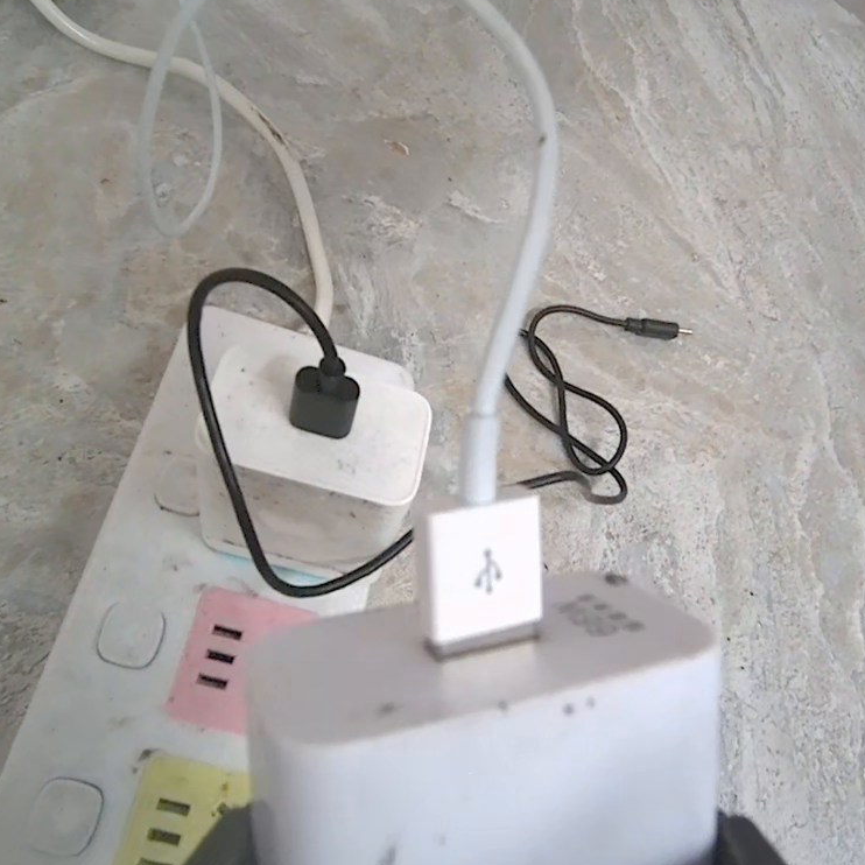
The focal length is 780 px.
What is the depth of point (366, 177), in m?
0.334
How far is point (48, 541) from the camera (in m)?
0.239
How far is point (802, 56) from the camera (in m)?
0.468
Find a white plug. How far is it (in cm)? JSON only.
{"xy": [472, 542], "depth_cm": 8.0}
